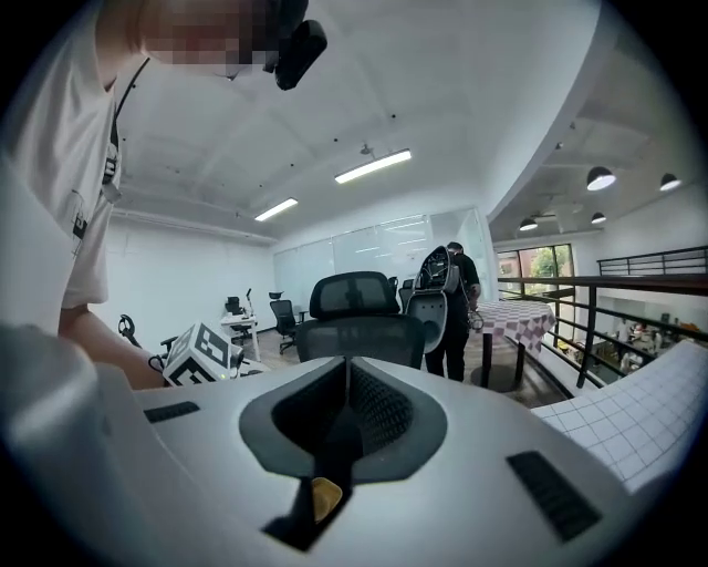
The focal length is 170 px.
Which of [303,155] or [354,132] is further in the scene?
[303,155]

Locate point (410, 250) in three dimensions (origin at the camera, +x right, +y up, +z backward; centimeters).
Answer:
(111.9, 50.1, -305.0)

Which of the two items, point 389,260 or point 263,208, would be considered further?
point 263,208

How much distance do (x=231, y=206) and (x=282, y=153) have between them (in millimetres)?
2364

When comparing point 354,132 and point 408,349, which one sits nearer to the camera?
point 408,349

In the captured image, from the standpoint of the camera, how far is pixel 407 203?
118.76 inches

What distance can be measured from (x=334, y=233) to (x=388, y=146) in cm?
209.7

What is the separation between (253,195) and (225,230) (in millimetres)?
1116

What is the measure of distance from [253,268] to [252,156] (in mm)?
2836

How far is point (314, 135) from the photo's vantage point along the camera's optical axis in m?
2.210

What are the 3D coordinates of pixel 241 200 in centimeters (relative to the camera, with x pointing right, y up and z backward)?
(-282.8, 195.7, -362.1)

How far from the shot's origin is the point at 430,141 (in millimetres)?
2237

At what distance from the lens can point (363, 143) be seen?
241.2 centimetres

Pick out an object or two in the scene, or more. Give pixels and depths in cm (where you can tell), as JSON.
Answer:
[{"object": "person", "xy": [456, 298], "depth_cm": 111.5}, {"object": "chequered table", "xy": [520, 322]}]

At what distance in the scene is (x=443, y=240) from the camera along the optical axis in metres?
2.903

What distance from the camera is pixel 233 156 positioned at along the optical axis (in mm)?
2250

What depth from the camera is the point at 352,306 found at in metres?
0.651

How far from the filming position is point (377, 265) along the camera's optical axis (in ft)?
10.988
